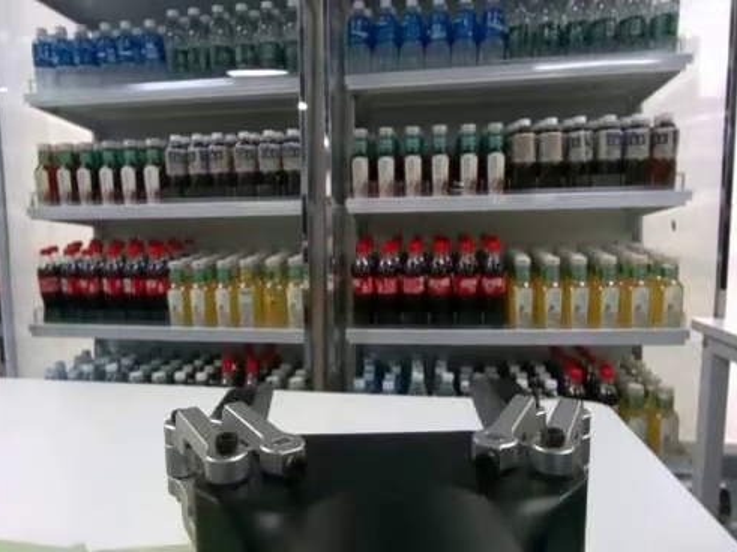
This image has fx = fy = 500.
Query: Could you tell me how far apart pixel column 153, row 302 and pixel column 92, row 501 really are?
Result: 112.3 cm
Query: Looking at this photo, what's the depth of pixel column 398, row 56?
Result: 137.4 cm
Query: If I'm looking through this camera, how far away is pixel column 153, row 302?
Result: 145.6 cm
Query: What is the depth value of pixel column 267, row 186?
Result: 141.8 cm
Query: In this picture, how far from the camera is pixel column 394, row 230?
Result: 161.8 cm
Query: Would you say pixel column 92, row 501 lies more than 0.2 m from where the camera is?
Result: yes
